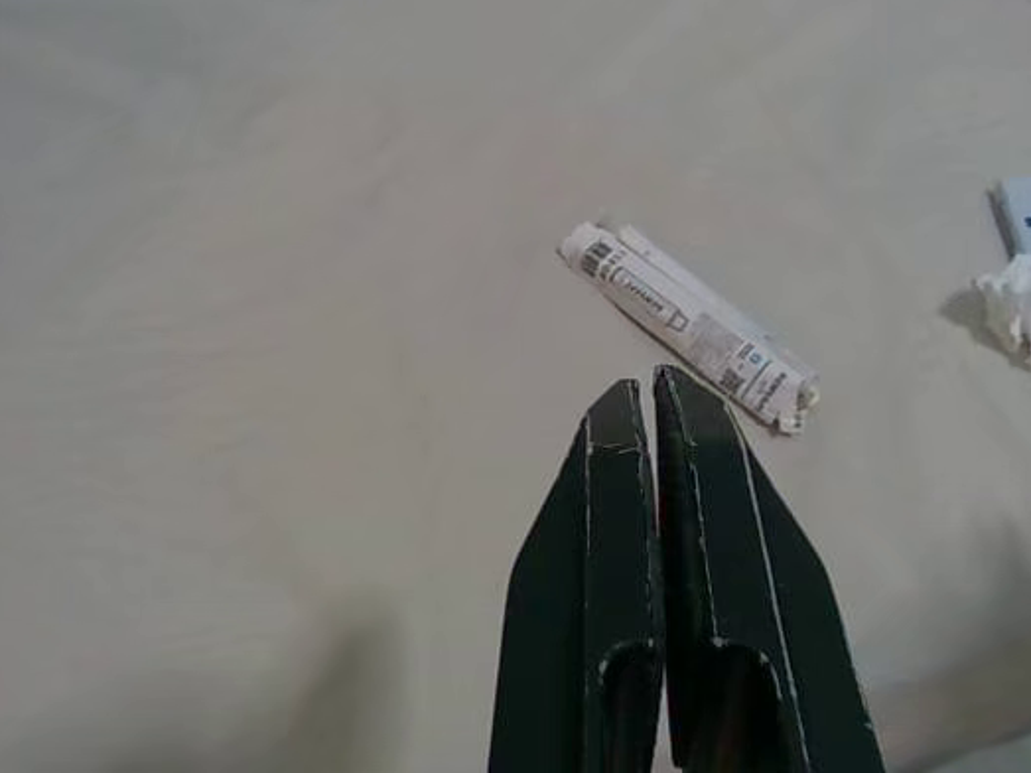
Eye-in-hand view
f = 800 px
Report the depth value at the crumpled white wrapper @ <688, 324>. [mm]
380 mm
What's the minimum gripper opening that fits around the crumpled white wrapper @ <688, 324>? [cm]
3.5 cm
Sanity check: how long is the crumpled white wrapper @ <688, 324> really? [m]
0.147 m
